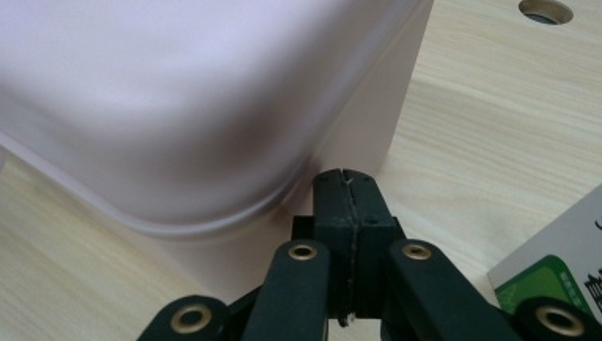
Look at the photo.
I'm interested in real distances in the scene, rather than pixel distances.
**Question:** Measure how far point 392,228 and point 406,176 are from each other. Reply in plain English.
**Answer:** Between point 392,228 and point 406,176, the distance is 15 centimetres.

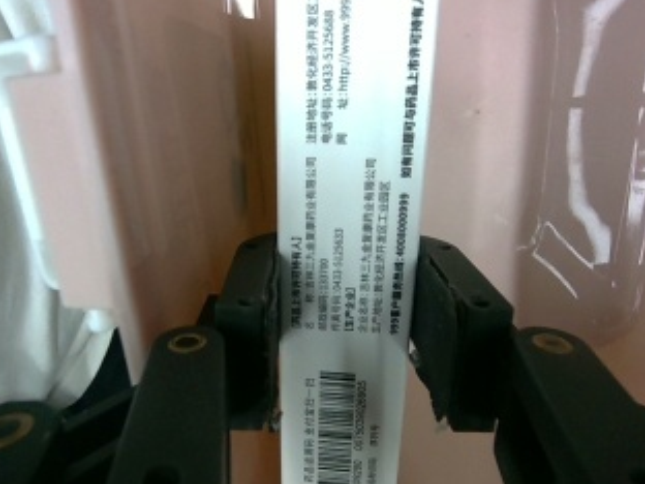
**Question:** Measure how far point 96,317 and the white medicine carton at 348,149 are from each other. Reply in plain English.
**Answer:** Between point 96,317 and the white medicine carton at 348,149, the distance is 5 centimetres.

